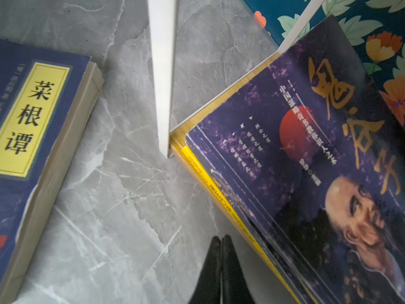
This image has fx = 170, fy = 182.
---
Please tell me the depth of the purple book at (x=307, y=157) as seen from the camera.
about 11.3cm

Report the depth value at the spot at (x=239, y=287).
about 6.6cm

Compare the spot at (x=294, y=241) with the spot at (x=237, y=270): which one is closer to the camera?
the spot at (x=237, y=270)

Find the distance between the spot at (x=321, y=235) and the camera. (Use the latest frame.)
about 10.6cm

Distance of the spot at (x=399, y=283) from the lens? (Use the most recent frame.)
about 10.8cm

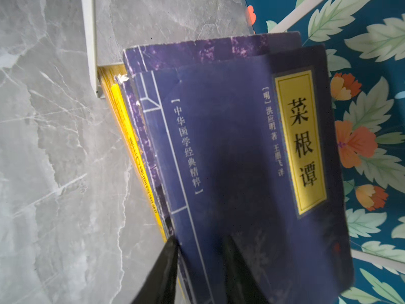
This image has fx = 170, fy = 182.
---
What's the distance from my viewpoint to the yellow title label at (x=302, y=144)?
about 11.6cm

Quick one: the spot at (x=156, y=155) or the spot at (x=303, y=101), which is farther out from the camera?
the spot at (x=303, y=101)

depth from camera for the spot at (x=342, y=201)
about 13.3cm

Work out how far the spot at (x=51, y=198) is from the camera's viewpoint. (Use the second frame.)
about 13.5cm

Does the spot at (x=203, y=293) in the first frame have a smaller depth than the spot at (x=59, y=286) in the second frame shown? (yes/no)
yes

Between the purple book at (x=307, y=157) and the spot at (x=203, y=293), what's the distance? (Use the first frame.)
about 9.9cm

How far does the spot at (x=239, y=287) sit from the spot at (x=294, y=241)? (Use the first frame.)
about 5.6cm

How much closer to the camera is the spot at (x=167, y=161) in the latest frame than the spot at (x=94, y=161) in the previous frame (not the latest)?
9.0cm

